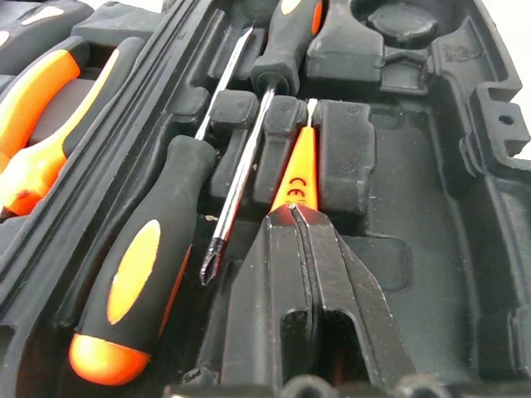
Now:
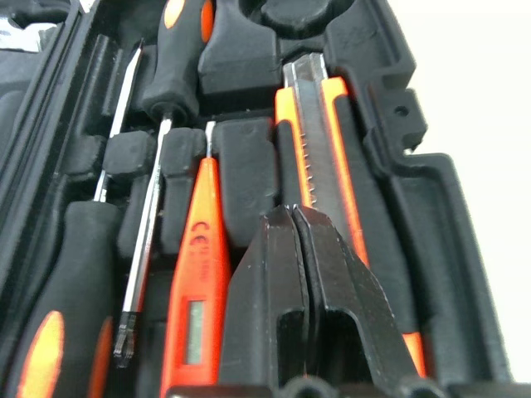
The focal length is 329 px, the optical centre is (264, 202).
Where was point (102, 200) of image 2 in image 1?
[204, 141]
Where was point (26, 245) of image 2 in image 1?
[131, 162]
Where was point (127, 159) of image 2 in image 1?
[233, 111]
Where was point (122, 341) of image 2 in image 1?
[207, 262]
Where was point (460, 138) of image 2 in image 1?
out of view
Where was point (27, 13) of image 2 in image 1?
out of view
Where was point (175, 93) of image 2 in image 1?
[286, 65]
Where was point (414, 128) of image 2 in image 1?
[518, 136]
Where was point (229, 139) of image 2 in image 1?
[333, 114]
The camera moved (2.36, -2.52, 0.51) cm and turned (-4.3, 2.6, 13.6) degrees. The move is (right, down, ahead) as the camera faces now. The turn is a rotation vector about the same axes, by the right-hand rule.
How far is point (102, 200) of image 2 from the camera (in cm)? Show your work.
In image 1: (204, 141)
Lens distortion: small
Without the rotation = (204, 141) rotated by (4.3, -2.6, -13.6) degrees = (172, 133)
Disparity in x = 172 − 102 = 70 px
Pixels from centre = 172 − 264 = -92 px
Depth = (focal length × move right − pixels from centre × move ahead) ÷ disparity = (329 × 2.36 − (-92) × 0.51) ÷ 70 = (776.44 − (-46.92)) ÷ 70 = 823.36 ÷ 70 = 11.8 cm
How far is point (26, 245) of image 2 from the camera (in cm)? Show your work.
In image 1: (131, 162)
Lens distortion: small
Without the rotation = (131, 162) rotated by (4.3, -2.6, -13.6) degrees = (103, 171)
Disparity in x = 103 − 26 = 77 px
Pixels from centre = 103 − 264 = -161 px
Depth = (focal length × move right − pixels from centre × move ahead) ÷ disparity = (329 × 2.36 − (-161) × 0.51) ÷ 77 = (776.44 − (-82.11)) ÷ 77 = 858.55 ÷ 77 = 11.1 cm
